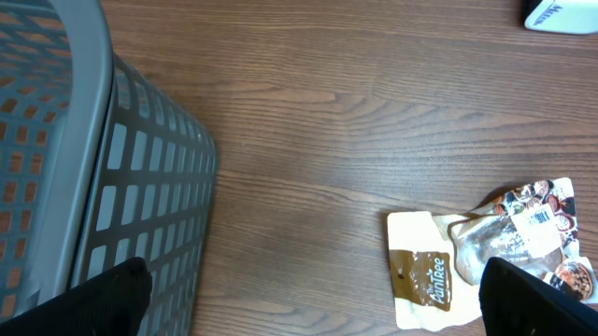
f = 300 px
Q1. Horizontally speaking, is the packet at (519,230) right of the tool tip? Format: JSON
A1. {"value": true}

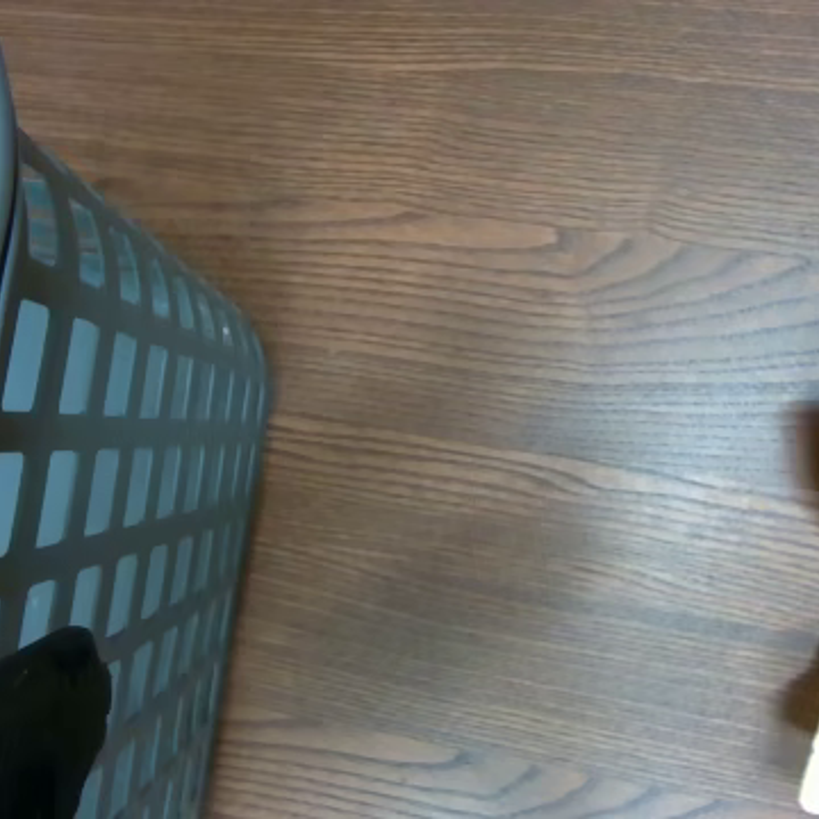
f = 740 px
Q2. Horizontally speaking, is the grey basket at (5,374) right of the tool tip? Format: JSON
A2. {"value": false}

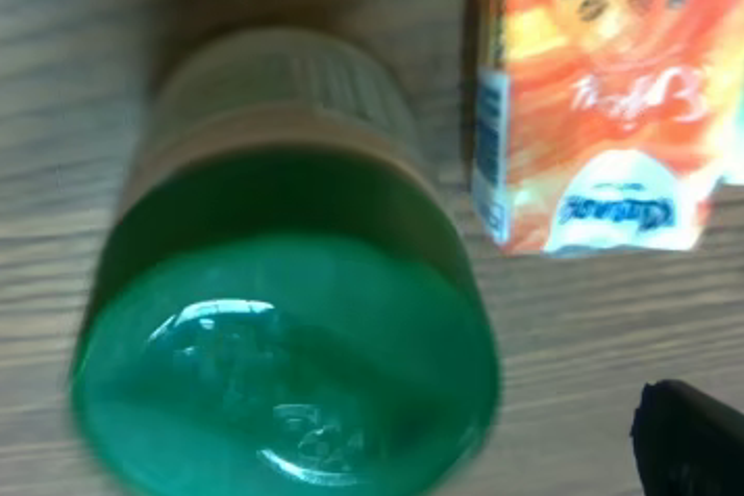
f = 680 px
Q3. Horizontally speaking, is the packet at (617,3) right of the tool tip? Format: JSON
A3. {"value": true}

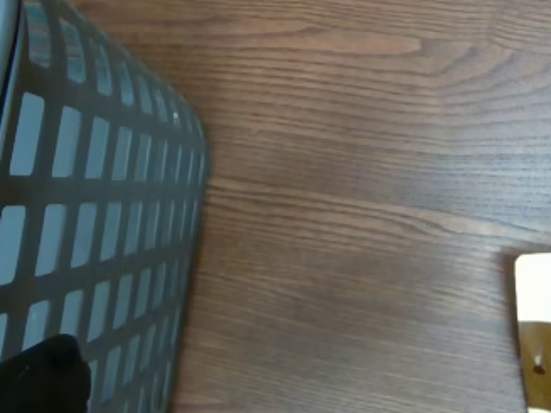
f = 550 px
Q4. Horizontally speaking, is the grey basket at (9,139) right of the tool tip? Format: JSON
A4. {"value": false}

